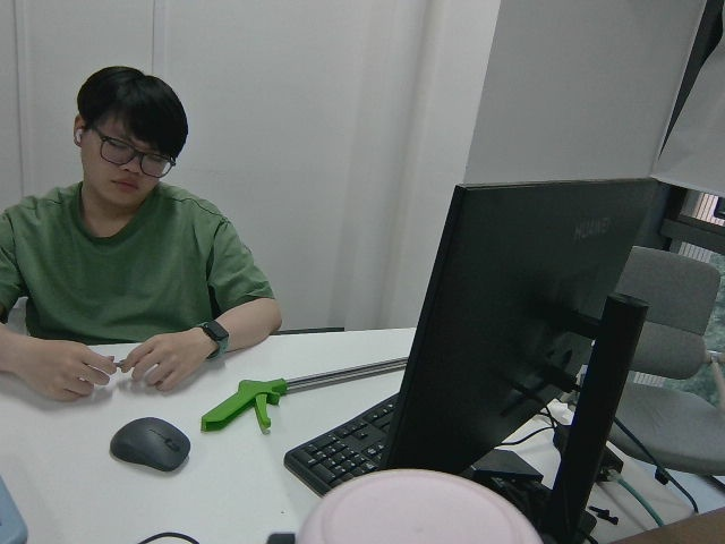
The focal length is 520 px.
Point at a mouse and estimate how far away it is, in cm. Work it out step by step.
Position in the image: (147, 441)
Opposite edges: (116, 433), (189, 452)
Size in pixels = √((189 - 116)² + (452 - 433)²) = 75 px
Real size ≈ 9.8 cm
Depth = focal length · real size / size in pixels = 520 · 9.8 / 75 = 67.9 cm
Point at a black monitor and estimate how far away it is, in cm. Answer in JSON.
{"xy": [532, 257], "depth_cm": 48.2}
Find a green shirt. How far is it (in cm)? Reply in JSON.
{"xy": [177, 266], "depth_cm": 106.2}
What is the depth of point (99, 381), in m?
0.782
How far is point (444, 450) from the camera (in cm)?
51.2
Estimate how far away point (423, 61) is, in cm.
195.7
